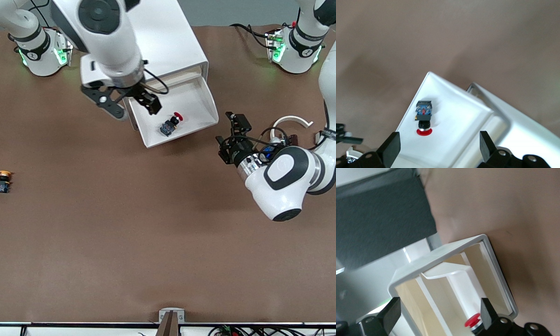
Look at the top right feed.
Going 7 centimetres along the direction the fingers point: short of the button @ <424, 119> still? yep
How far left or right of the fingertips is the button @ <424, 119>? 4.6 centimetres left
